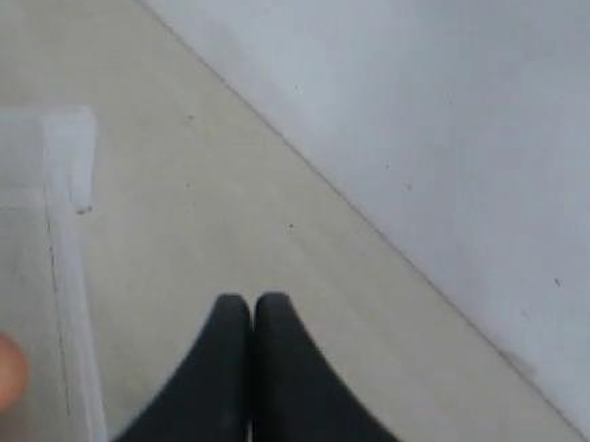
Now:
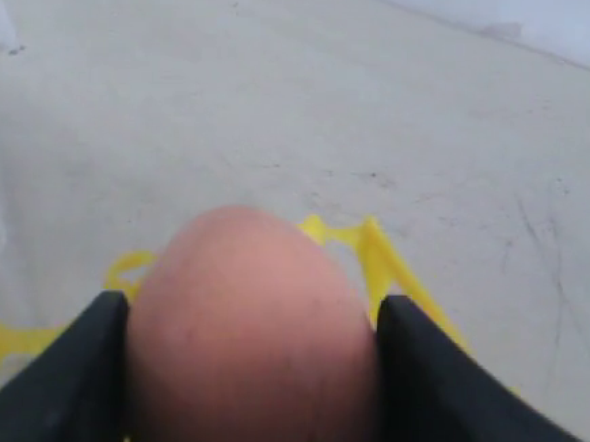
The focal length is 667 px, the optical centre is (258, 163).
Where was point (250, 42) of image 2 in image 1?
[304, 286]
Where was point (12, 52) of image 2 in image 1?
[81, 211]
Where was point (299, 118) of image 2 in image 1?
hidden
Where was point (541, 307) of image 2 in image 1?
out of view
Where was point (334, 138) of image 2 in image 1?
out of view
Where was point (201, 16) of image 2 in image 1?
[262, 231]
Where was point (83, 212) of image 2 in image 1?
out of view
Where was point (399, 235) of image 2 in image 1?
out of view
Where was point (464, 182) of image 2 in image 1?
out of view
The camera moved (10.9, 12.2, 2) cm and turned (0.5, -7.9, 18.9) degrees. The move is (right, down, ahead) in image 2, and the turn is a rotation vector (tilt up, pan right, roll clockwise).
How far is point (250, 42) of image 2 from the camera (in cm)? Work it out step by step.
Match in image 1: (304, 286)
Lens distortion: small
Corrected for the turn = (304, 286) rotated by (-0.5, 7.9, -18.9) degrees = (436, 257)
Shift in y = 257 − 42 = 215 px
Pixels from centre = 257 − 163 = 94 px
Depth = (focal length × move down − pixels from centre × move ahead) ÷ shift = (667 × 12.2 − 94 × 2) ÷ 215 = (8137.4 − 188) ÷ 215 = 7949.4 ÷ 215 = 37.0 cm
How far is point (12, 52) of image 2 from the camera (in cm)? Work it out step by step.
Match in image 1: (81, 211)
Lens distortion: small
Corrected for the turn = (81, 211) rotated by (-0.5, 7.9, -18.9) degrees = (200, 254)
Shift in y = 254 − 52 = 202 px
Pixels from centre = 254 − 163 = 91 px
Depth = (focal length × move down − pixels from centre × move ahead) ÷ shift = (667 × 12.2 − 91 × 2) ÷ 202 = (8137.4 − 182) ÷ 202 = 7955.4 ÷ 202 = 39.4 cm
